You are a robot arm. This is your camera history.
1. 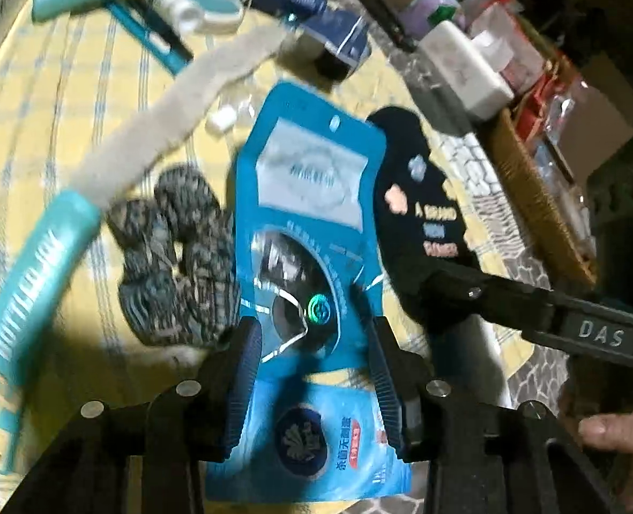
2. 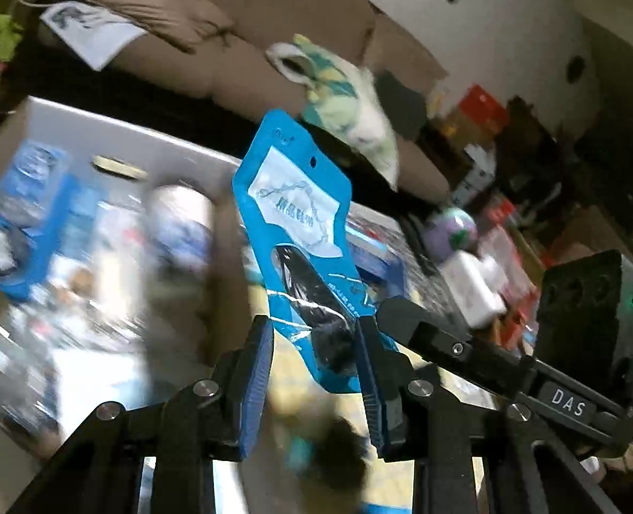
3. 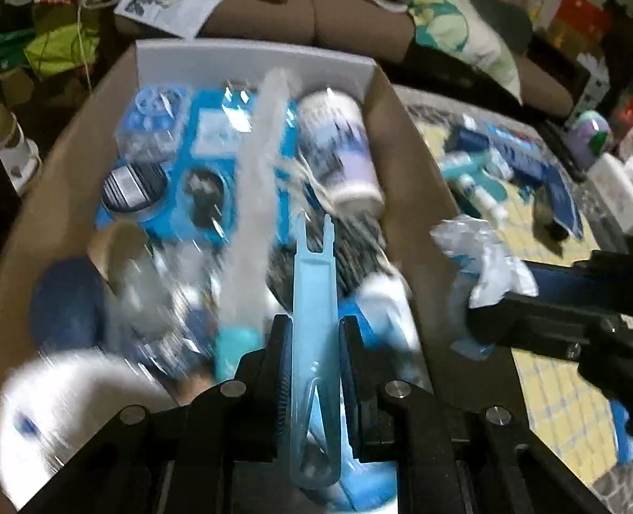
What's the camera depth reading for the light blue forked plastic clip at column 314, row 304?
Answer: about 0.132 meters
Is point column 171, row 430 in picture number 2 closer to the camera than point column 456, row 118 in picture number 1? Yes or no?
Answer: yes
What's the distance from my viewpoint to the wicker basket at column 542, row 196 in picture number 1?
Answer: about 0.354 meters
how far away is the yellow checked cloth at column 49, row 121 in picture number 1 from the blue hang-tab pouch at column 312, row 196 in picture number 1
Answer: about 0.165 meters
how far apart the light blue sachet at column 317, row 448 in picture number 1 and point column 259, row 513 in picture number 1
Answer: about 0.045 meters
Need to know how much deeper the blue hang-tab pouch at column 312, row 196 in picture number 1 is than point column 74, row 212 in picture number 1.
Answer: about 0.073 meters
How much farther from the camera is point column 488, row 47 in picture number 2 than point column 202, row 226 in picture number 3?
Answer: 1.520 meters
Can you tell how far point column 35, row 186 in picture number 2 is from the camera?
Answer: about 0.222 meters
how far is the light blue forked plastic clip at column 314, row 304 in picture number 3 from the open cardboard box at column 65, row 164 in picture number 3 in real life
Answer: about 0.182 meters
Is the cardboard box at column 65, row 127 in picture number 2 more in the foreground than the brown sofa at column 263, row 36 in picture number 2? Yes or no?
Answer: yes
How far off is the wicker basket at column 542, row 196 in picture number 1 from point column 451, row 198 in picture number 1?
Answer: about 0.190 meters
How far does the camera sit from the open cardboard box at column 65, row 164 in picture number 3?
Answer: about 0.163 meters
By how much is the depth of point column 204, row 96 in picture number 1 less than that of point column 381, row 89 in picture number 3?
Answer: 0.102 meters
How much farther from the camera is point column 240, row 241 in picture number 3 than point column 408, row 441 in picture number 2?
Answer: 0.131 meters
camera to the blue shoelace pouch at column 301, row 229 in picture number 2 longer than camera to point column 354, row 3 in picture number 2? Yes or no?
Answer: no
